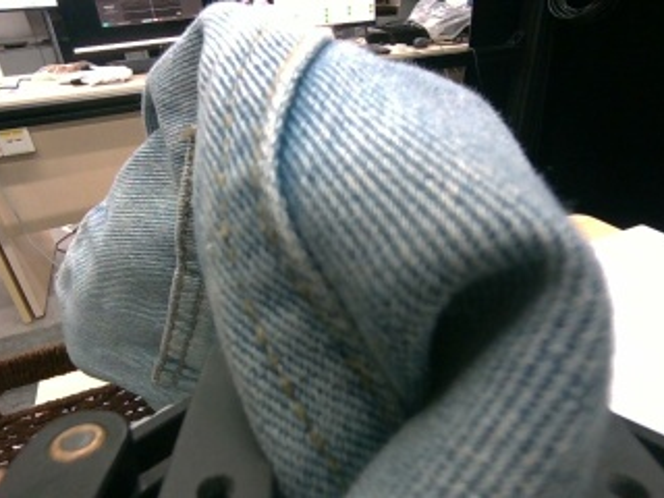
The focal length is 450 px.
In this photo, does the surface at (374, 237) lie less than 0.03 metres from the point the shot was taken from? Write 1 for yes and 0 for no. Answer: 0
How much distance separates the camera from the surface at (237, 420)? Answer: About 0.072 metres.
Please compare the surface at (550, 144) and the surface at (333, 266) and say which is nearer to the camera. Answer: The surface at (333, 266).
